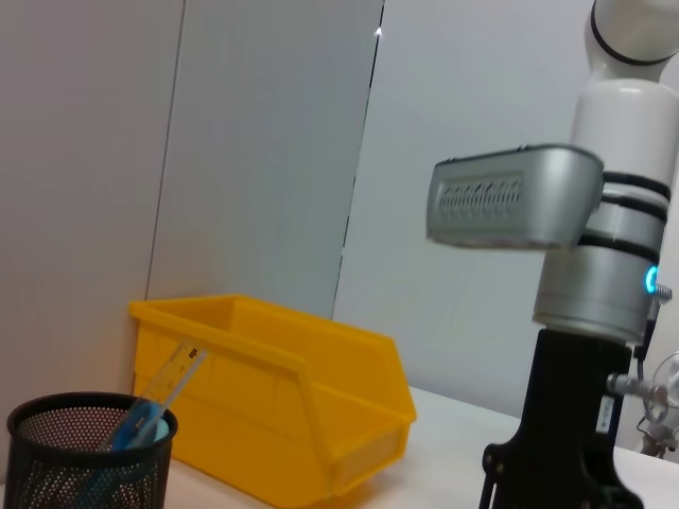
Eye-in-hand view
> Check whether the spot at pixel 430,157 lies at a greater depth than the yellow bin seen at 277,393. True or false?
true
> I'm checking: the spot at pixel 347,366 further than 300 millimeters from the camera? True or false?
true
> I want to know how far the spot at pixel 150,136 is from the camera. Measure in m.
0.525 meters
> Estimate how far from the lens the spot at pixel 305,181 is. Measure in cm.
77.0 centimeters
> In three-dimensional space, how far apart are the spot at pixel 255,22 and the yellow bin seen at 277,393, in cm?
36.3 centimeters
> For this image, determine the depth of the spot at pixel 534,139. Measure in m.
0.809 meters
